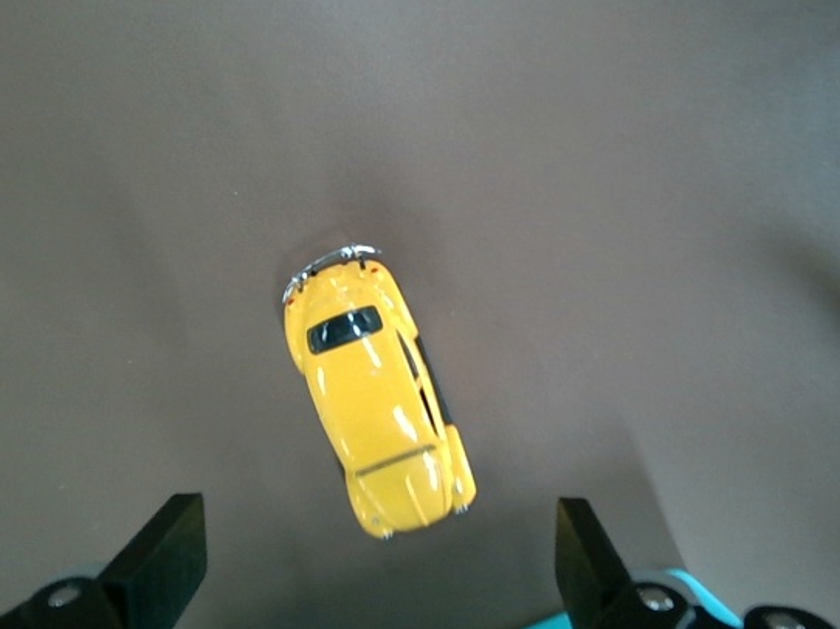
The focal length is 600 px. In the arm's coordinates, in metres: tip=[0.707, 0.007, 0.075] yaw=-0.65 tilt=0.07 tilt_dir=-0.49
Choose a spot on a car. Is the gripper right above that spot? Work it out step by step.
Car: at (375, 400)
Going straight down, the gripper lands at: (383, 445)
Offset right in the picture ≈ -0.003 m
Offset up in the picture ≈ 0.017 m
Picture right, in the arm's axes = (cos(yaw), sin(yaw)) = (cos(-0.65), sin(-0.65)) = (0.796, -0.605)
Picture up, in the arm's axes = (-sin(yaw), cos(yaw)) = (0.605, 0.796)
Move = offset right × picture right + offset up × picture up = -0.003 × (0.796, -0.605) + 0.017 × (0.605, 0.796) = (0.008, 0.015) m
Target = tip + move = (0.707, 0.007) + (0.008, 0.015) = (0.715, 0.022) m
Distance to move = √(0.008² + 0.015²) = 0.017 m
Lined up (within 0.02 m)? 0.017 < 0.02, so yes
